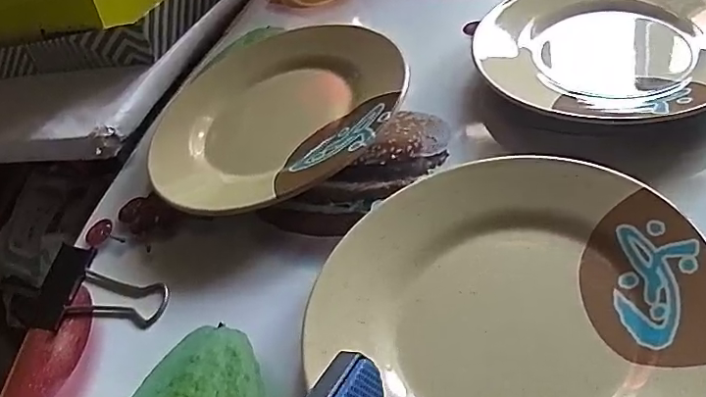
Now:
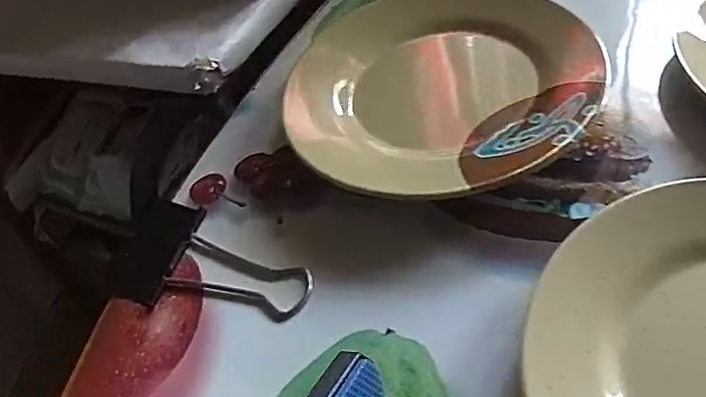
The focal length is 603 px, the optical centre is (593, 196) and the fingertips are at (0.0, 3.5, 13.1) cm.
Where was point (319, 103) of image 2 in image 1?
[177, 148]
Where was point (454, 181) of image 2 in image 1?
[265, 194]
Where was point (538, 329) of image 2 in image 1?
[318, 312]
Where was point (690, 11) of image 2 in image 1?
[497, 15]
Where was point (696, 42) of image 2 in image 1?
[496, 41]
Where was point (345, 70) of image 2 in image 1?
[199, 118]
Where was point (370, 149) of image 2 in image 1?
[213, 179]
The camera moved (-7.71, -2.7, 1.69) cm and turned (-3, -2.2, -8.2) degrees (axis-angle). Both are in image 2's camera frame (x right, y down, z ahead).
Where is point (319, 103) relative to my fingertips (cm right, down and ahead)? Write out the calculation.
Same point in image 1: (177, 148)
Lens distortion: too large to triangulate
Estimated depth ~ 24.8 cm
Right of the camera ~ -12.3 cm
Down from the camera ~ -4.2 cm
Offset = (right, down, depth) - fingertips = (-12.3, -4.2, 24.8) - (0.0, 3.5, 13.1) = (-12.3, -7.7, 11.7) cm
Is that point where the fingertips would close? no
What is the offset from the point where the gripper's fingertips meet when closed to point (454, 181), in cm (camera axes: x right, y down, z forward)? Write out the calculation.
Same point in image 1: (265, 194)
Lens distortion: too large to triangulate
Estimated depth ~ 21.8 cm
Right of the camera = (x - centre x) * depth / focal length = (454 - 593) * 21.8 / 603 = -5.0 cm
Down from the camera = (y - centre y) * depth / focal length = (181 - 196) * 21.8 / 603 = -0.5 cm
Offset = (right, down, depth) - fingertips = (-5.0, -0.5, 21.8) - (0.0, 3.5, 13.1) = (-5.0, -4.0, 8.7) cm
Is that point where the fingertips would close? no
